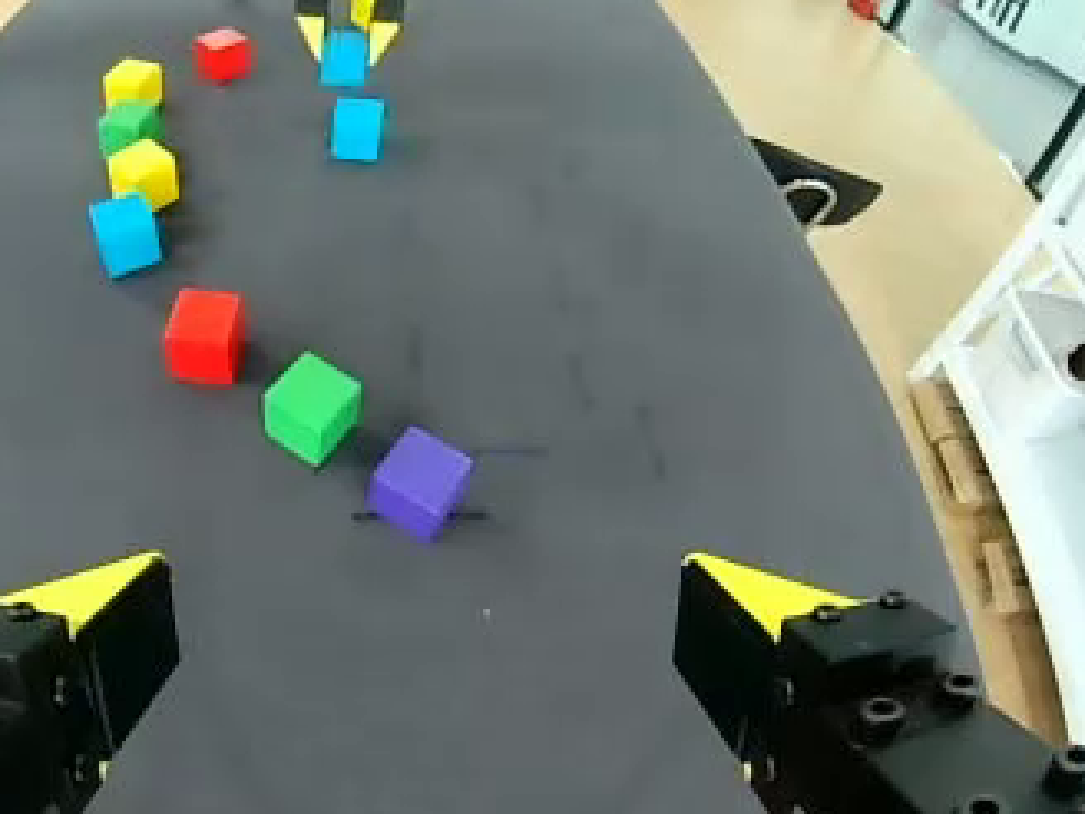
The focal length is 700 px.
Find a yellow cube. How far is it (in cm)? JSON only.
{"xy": [140, 170], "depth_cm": 36.2}
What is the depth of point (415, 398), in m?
0.324
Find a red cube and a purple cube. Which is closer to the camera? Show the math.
Red cube: at (206, 329), depth ~ 29.5 cm
Purple cube: at (418, 484), depth ~ 26.3 cm
Compare the depths: 26.3 < 29.5
Closer: purple cube
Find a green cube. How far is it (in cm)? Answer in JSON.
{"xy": [309, 408], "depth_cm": 27.8}
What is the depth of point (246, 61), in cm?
48.7
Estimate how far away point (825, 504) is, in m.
0.313
